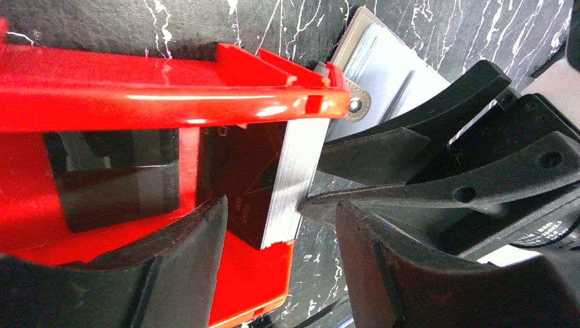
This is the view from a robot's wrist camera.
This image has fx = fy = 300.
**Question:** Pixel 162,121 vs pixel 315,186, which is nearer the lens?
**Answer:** Pixel 162,121

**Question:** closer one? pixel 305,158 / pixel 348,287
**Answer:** Pixel 348,287

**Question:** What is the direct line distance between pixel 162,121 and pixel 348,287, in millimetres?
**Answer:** 94 millimeters

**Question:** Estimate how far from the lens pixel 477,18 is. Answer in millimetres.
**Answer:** 257 millimeters

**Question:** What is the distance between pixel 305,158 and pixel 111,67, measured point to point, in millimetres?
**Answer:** 90 millimeters

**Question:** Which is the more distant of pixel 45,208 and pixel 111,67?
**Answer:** Pixel 45,208

